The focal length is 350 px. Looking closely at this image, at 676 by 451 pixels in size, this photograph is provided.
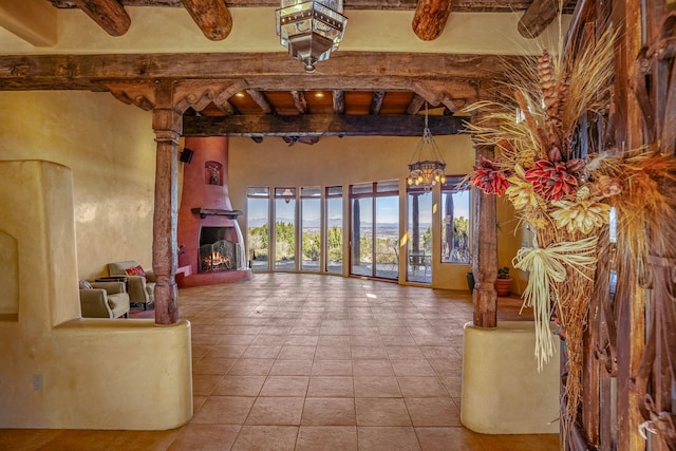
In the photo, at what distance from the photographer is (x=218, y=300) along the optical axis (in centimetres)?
703

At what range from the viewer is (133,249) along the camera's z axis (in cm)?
682

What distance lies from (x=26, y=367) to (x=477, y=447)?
3.49 meters

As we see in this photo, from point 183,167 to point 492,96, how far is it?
7.70m

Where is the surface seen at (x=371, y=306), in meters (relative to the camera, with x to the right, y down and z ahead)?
(0.63, 1.54, 6.55)

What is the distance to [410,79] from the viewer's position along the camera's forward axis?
9.70 feet

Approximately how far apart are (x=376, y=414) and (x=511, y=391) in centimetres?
107

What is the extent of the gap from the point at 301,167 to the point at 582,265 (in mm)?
10410

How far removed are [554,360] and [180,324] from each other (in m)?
2.95

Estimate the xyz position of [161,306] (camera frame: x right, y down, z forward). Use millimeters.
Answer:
(-1437, 660, 2805)

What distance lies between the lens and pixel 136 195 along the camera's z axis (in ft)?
22.8

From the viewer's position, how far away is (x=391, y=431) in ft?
8.66

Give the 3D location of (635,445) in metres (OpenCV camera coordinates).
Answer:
(0.88, 0.65, 1.02)

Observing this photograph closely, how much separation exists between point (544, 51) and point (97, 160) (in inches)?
263

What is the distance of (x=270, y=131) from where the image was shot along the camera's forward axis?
6.04 meters

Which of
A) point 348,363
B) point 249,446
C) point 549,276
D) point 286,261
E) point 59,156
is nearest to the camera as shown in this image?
point 549,276

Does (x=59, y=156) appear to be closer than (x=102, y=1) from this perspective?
No

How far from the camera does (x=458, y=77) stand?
2.89 meters

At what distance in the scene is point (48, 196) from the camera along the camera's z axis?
8.89 ft

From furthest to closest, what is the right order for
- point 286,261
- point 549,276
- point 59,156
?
point 286,261
point 59,156
point 549,276

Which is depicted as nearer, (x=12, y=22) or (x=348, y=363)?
(x=12, y=22)

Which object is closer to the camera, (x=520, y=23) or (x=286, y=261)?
(x=520, y=23)

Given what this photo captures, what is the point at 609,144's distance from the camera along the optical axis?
3.79 ft
